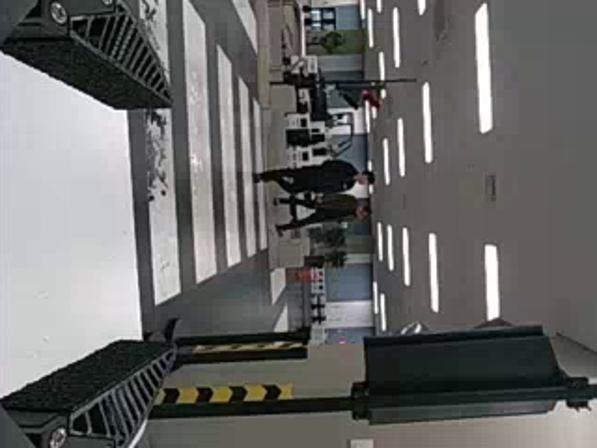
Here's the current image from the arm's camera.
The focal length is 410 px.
For this image, determine the depth of the spot at (x=388, y=77).
A. 104 ft
B. 188 ft
C. 32 ft
D. 58 ft
Answer:
C.
What is the Euclidean distance between the spot at (x=247, y=36) and the spot at (x=388, y=77)?
A. 9 ft
B. 17 ft
Answer:
B.
Work out how far the spot at (x=247, y=36) is from the camera's viewpoint.
A. 40 ft
B. 18 ft
Answer:
B.
If you measured from the camera, how much farther would the spot at (x=362, y=23) be than the spot at (x=443, y=56)?
A. 14 ft
B. 21 ft
Answer:
B.
What is the distance between the camera and the spot at (x=530, y=389)?
A. 7 ft
B. 5 ft
Answer:
B.
